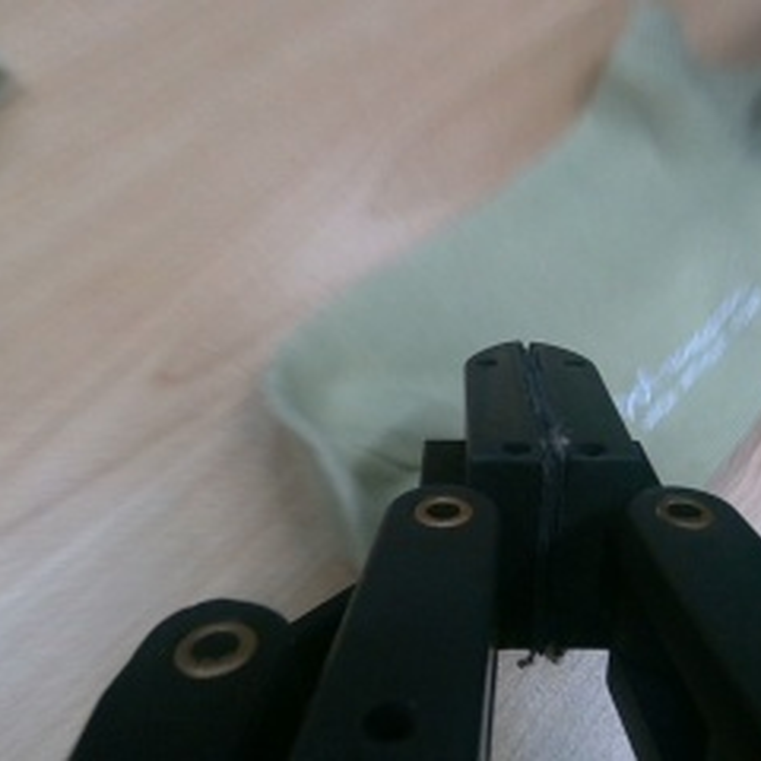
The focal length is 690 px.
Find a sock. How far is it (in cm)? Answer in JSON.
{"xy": [613, 299], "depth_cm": 15.1}
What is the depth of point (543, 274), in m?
0.152
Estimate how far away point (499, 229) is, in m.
0.157
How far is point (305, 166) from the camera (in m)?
0.160
